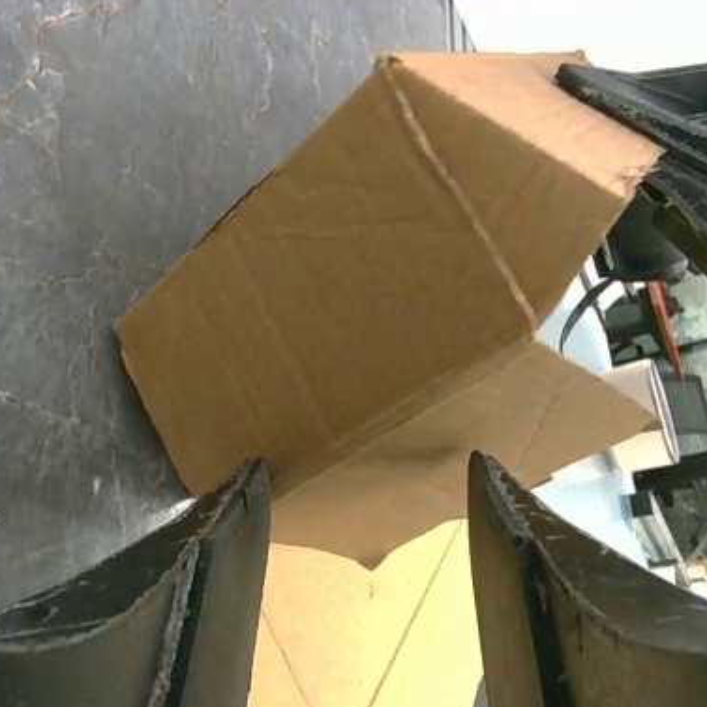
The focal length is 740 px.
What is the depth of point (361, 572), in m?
0.251
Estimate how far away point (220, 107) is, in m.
0.247
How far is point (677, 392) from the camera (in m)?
3.888
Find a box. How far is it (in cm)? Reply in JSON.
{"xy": [342, 336], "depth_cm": 13.6}
